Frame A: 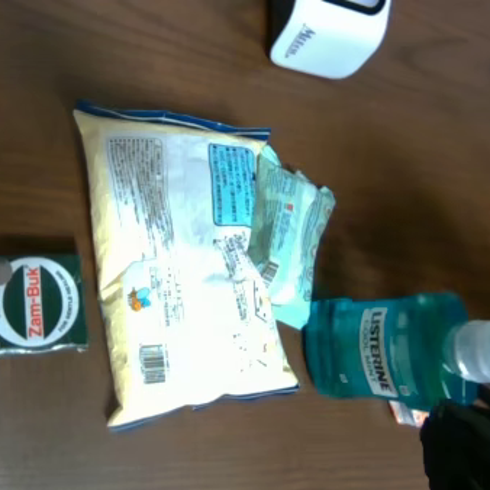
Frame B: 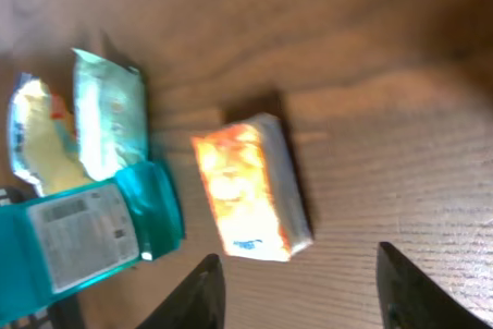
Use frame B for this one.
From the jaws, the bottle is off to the left as seen in the photo.
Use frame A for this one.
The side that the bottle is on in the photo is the right.
